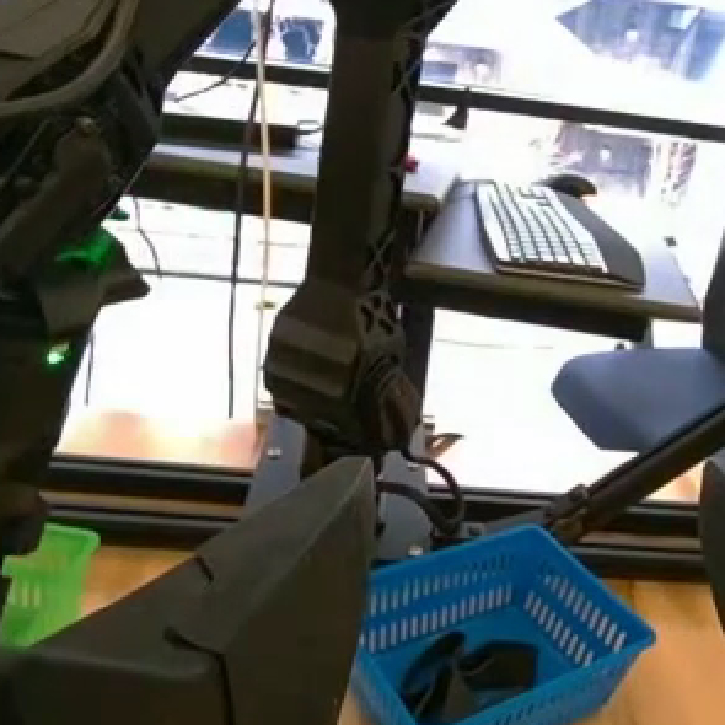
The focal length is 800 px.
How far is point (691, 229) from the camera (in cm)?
337.8
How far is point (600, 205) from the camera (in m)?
1.32
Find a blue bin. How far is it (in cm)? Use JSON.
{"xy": [507, 591], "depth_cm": 50.9}
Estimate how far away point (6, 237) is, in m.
0.24
